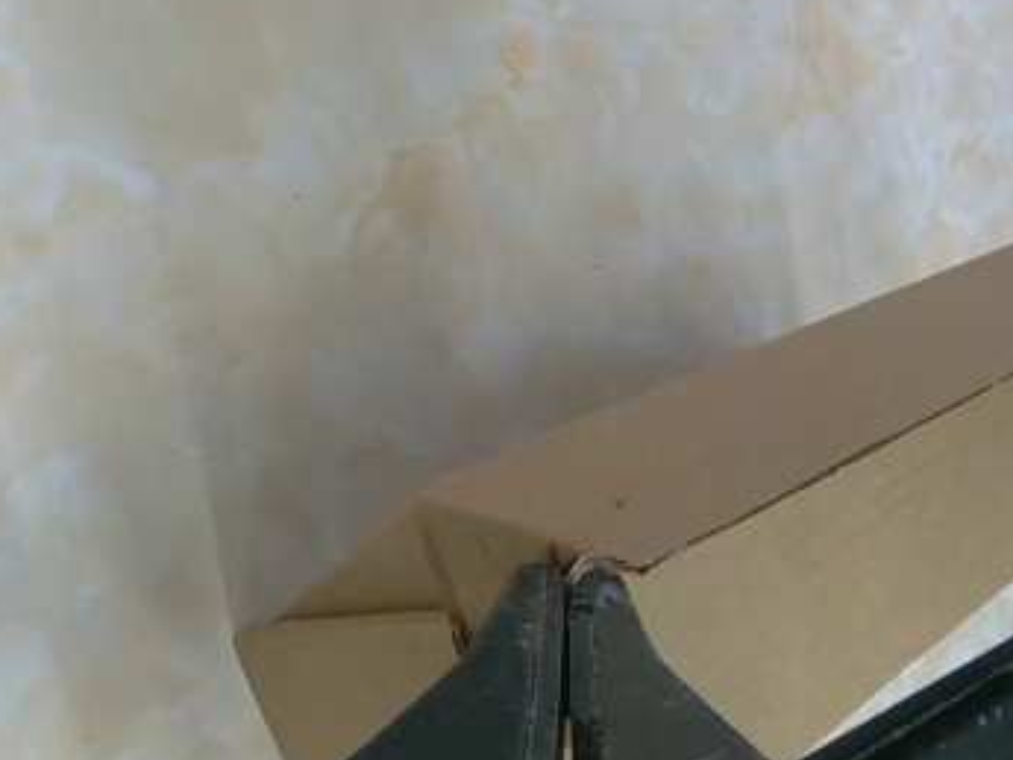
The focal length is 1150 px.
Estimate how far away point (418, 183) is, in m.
0.27
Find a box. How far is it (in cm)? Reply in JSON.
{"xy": [941, 397], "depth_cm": 18.8}
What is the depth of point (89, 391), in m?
0.22
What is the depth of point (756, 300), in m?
0.34
